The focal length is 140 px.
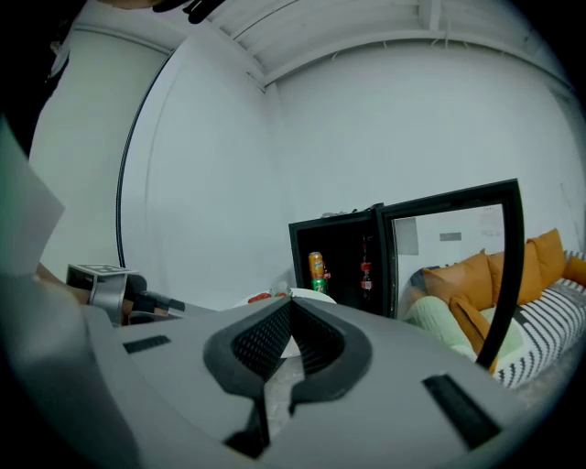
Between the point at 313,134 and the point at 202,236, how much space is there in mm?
967

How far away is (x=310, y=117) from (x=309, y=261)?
1.04 meters

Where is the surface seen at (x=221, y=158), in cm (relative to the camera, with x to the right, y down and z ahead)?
(-38.1, -39.0, 62.6)

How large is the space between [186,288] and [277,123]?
4.234 feet

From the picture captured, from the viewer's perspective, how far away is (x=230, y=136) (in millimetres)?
672

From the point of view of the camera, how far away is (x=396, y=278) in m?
0.36

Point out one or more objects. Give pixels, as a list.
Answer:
- plate (313, 292)

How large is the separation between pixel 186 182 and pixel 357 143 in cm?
96.5

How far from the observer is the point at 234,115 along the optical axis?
2.285ft

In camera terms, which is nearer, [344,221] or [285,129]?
[344,221]

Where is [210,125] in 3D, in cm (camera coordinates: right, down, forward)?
(-45.4, -58.3, 57.0)

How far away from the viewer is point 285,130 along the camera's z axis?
3.230 feet

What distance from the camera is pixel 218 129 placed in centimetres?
61.0

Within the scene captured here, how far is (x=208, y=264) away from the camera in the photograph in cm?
53.7

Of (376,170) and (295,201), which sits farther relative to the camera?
(295,201)

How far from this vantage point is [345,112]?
0.75 metres

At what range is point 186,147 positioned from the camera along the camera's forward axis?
481 mm

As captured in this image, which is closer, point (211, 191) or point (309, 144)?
point (211, 191)
